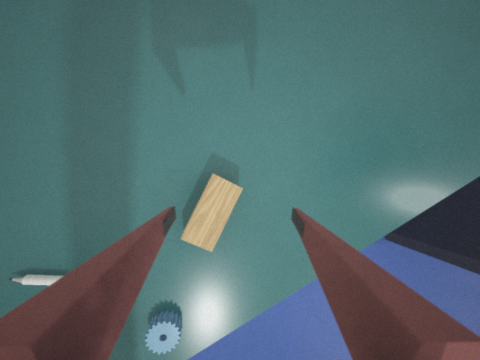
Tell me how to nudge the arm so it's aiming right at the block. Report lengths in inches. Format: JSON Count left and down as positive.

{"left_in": 1.3, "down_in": 2.2}

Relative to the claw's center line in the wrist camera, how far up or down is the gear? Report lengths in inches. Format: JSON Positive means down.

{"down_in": 8.7}

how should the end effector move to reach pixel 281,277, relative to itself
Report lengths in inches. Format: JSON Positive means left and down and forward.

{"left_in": -3.1, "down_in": 7.4, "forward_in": 4.5}

